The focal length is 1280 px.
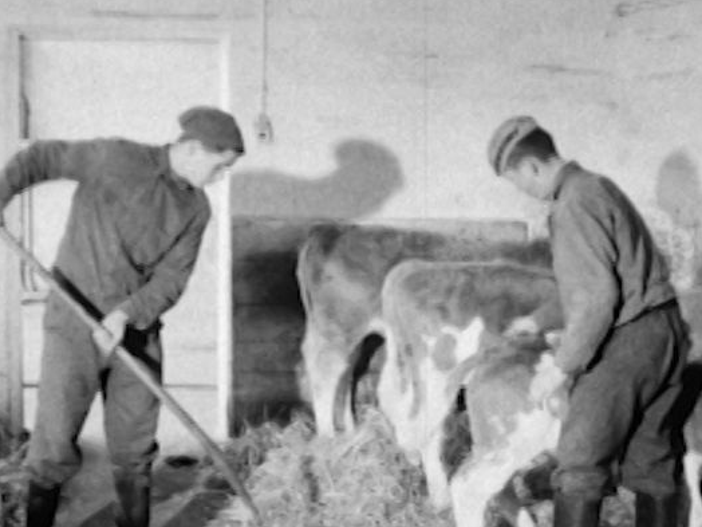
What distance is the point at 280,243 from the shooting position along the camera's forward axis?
8.81 meters

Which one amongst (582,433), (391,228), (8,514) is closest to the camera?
(582,433)

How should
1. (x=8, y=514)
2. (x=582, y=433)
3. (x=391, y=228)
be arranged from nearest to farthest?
(x=582, y=433)
(x=8, y=514)
(x=391, y=228)

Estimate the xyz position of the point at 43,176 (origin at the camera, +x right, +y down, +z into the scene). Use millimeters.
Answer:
(-1399, -394, 6030)

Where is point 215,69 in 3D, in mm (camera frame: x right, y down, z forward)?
(-917, -1318, 8914)

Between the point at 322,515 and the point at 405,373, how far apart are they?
1.08 meters

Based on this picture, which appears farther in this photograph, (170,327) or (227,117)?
(170,327)

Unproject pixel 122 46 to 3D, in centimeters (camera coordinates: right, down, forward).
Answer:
(-152, -145, 885)

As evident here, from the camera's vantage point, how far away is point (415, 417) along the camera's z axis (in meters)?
7.46

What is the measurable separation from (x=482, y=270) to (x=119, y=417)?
244 centimetres

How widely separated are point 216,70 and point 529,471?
3612 mm

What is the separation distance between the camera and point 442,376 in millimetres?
7295

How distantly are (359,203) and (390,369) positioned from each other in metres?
1.42

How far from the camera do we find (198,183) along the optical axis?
5.99 metres

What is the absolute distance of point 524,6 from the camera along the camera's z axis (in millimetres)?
8900

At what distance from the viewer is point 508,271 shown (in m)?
7.53

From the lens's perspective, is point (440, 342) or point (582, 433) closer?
point (582, 433)

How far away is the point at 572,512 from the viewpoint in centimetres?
545

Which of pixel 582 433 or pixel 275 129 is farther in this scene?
pixel 275 129

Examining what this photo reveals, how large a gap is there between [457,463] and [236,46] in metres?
3.24

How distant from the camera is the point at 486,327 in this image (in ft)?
24.1

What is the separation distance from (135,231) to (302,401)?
317 centimetres

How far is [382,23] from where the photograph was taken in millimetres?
8842
